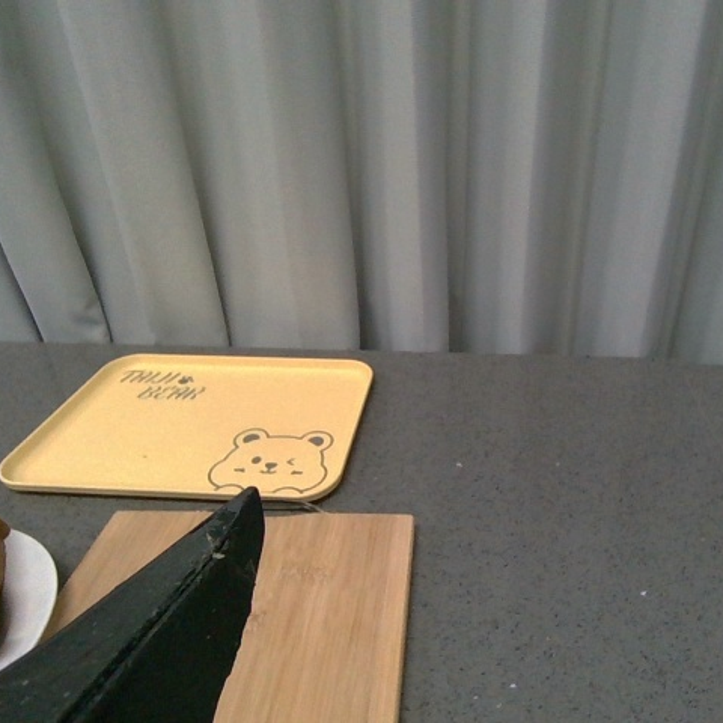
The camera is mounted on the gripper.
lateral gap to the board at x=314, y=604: 9.8 cm left
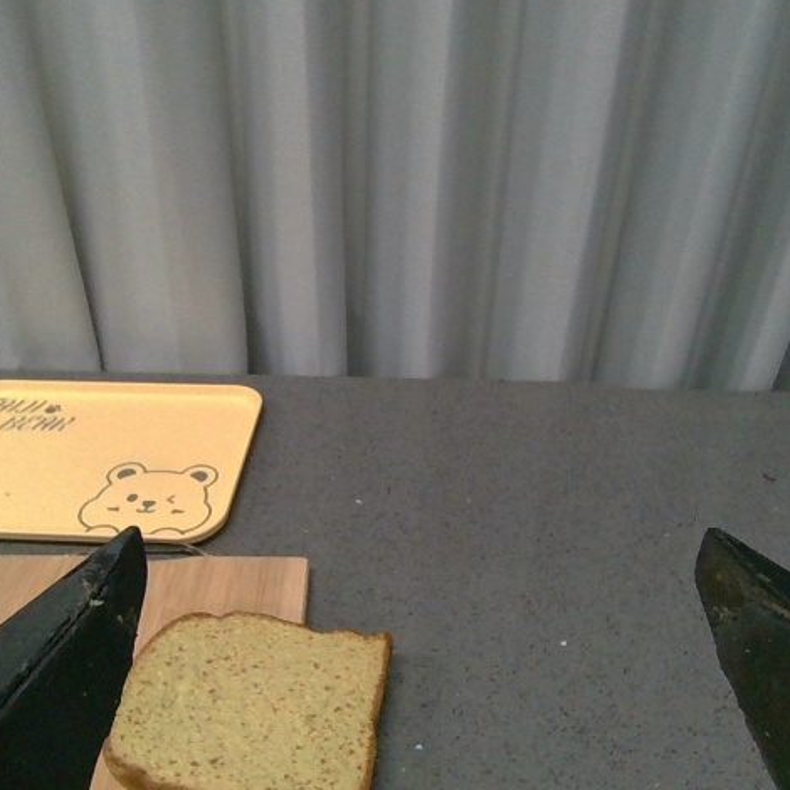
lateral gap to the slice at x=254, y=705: 6.2 cm left
